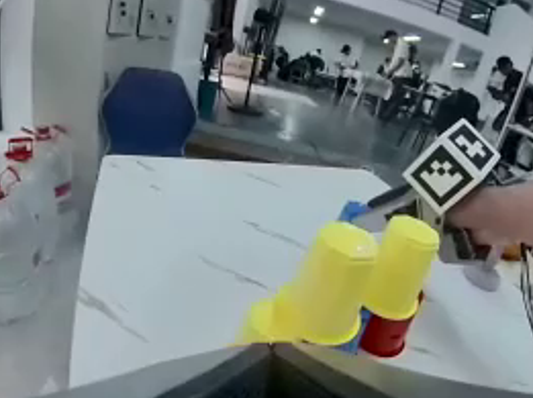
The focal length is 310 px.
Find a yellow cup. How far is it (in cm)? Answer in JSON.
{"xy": [319, 307], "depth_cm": 21.4}
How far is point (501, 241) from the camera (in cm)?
31.2
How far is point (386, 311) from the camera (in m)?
0.265
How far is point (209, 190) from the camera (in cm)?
56.9
